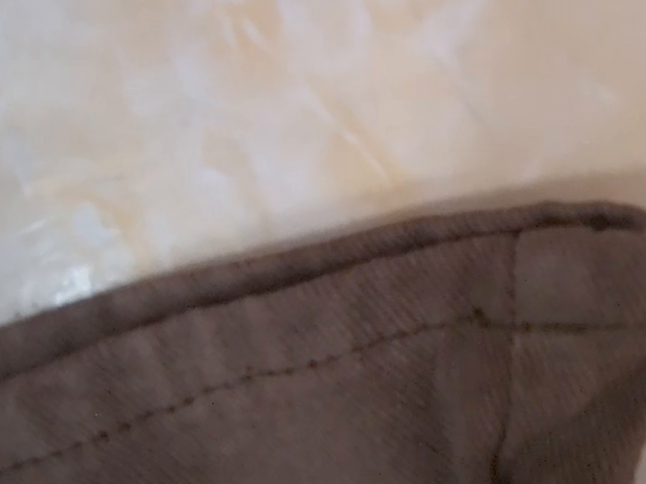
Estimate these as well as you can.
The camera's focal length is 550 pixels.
Quick one: depth of the surface at <614, 65> in cm? -> 7.7 centimeters
What depth would a depth sensor at the camera report for the surface at <99, 436> in cm? -> 10.5 centimeters
Where along the depth axis is the surface at <471, 59>, counting from the camera in cm? -> 8.3 centimeters
For this image, determine the depth of the surface at <39, 99>. In cm, please. -> 10.4 centimeters
